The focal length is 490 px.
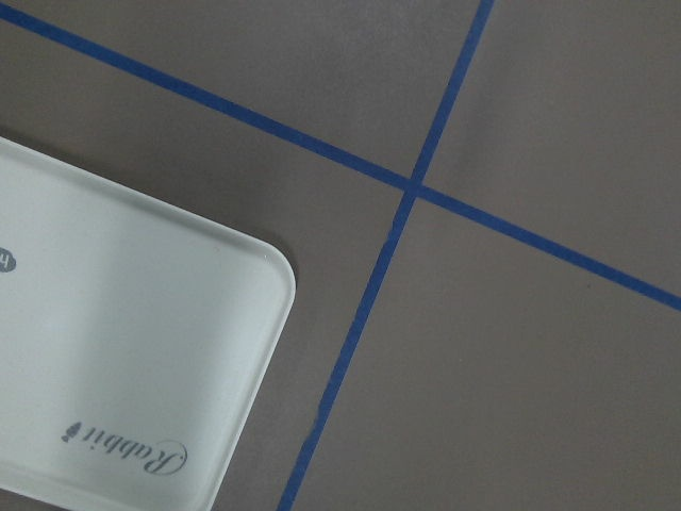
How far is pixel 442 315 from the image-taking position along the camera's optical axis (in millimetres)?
384

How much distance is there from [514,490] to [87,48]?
1.532ft

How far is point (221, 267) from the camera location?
14.20 inches

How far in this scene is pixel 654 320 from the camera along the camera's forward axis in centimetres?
40.4

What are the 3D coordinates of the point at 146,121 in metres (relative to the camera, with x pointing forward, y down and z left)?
(0.354, -0.095, 0.140)

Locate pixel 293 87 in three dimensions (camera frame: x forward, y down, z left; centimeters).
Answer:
(36.4, -12.3, 3.5)

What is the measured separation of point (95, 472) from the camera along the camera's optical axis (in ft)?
1.167

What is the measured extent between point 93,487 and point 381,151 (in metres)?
0.326

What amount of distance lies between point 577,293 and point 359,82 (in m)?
0.240

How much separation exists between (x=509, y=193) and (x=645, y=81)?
14.6 cm

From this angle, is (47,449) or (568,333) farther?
(568,333)

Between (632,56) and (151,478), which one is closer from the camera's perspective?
(151,478)

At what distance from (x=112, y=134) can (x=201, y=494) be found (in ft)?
0.891

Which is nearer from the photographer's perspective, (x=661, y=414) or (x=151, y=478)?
(x=151, y=478)

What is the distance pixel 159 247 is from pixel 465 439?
0.278m

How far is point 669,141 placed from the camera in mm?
399

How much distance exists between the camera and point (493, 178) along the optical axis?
384mm

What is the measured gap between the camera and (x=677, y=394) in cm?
40.9

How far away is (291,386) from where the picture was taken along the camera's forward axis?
37.2 centimetres

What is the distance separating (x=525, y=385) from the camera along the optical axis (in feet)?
1.292

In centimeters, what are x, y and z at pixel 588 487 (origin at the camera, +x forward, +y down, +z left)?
(40.3, 19.2, -20.5)
